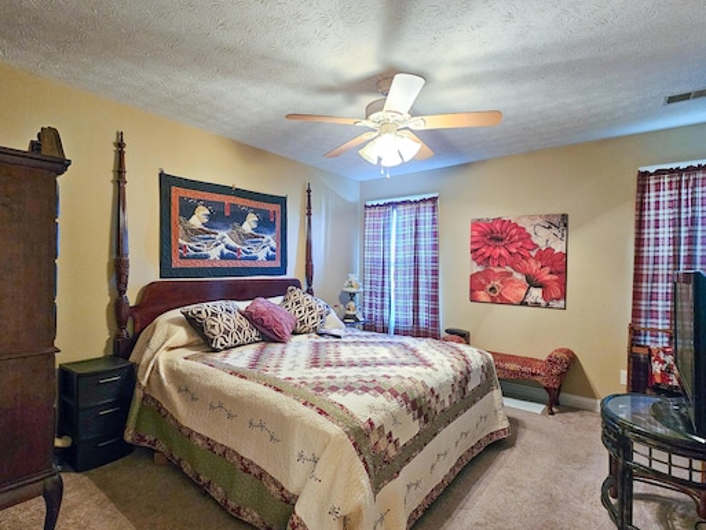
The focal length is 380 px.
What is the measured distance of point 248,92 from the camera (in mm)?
2719

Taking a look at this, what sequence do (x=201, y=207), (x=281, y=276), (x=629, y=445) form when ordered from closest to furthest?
1. (x=629, y=445)
2. (x=201, y=207)
3. (x=281, y=276)

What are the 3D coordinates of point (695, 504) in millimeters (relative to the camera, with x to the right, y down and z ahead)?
(1954, 1368, 2205)

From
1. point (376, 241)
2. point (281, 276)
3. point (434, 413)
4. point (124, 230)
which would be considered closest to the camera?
point (434, 413)

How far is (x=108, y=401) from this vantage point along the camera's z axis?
8.31 feet

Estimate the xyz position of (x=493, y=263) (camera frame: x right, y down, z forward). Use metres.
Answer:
(1.56, -0.01, 4.25)

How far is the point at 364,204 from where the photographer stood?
5324 mm

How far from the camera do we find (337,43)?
2.08 meters

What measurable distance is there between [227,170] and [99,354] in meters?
1.97

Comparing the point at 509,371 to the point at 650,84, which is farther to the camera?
the point at 509,371

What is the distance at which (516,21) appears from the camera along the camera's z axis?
1907mm

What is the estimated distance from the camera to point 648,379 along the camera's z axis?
3.28m

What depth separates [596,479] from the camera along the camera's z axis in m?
2.46

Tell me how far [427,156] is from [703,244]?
239 centimetres

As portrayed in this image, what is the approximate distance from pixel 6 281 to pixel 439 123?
233 cm

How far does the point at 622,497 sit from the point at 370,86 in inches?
107

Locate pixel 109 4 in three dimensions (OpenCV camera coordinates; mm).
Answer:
(-1163, -1240, 1776)

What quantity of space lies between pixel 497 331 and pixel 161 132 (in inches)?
153

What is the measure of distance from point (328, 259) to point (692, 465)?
3.74 m

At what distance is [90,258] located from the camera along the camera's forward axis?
2766 mm

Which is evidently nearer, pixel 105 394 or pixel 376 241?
pixel 105 394

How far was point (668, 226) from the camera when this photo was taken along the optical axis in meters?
3.32

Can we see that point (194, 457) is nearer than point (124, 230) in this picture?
Yes
